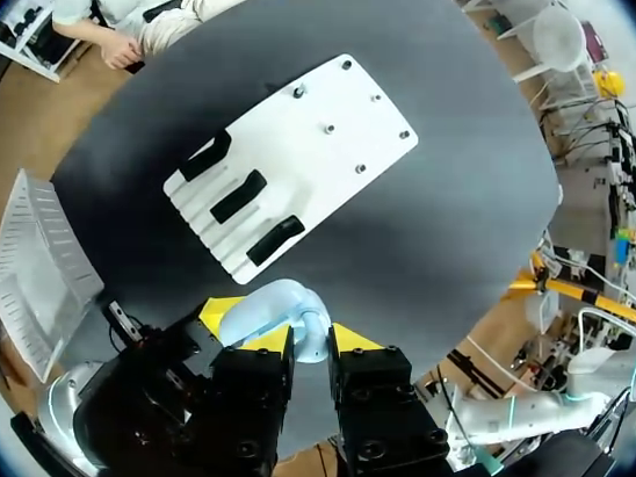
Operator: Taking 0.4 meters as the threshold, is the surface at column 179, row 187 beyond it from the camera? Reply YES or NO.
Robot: NO
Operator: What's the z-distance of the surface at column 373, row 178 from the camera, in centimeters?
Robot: 29.2 centimeters
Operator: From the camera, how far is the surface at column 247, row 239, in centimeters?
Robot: 27.6 centimeters
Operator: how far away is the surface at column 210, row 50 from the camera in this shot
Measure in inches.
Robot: 9.5 inches
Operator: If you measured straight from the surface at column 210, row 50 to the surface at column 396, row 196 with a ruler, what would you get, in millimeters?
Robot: 330 millimeters
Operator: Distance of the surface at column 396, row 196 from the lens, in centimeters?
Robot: 30.5 centimeters
